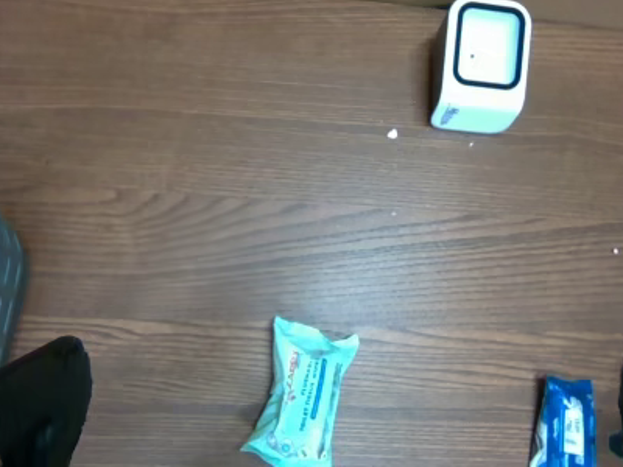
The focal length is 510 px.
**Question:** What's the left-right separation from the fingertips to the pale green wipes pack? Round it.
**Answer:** I'd say 5 cm to the left.

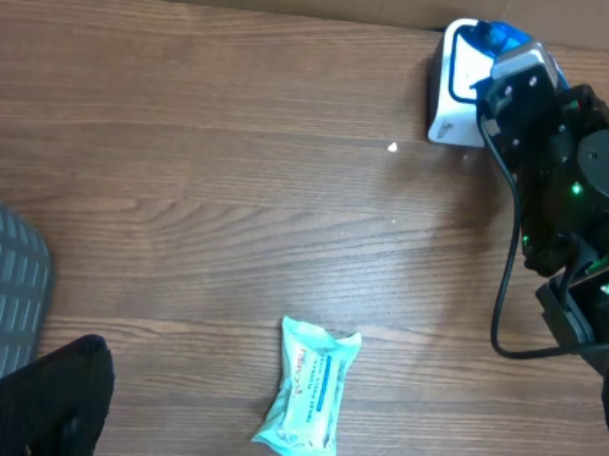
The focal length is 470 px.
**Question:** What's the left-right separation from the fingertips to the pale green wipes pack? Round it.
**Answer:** I'd say 5 cm to the left.

